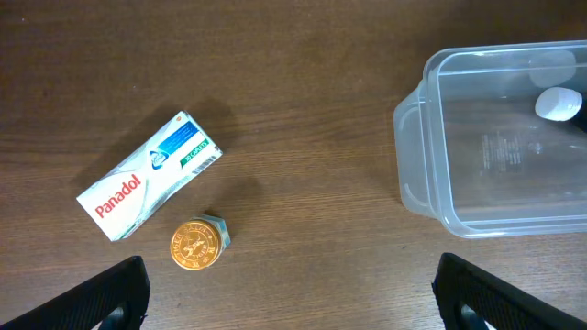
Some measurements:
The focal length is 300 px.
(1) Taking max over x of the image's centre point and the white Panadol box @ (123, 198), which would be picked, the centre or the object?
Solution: the centre
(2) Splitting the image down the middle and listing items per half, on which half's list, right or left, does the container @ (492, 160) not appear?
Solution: left
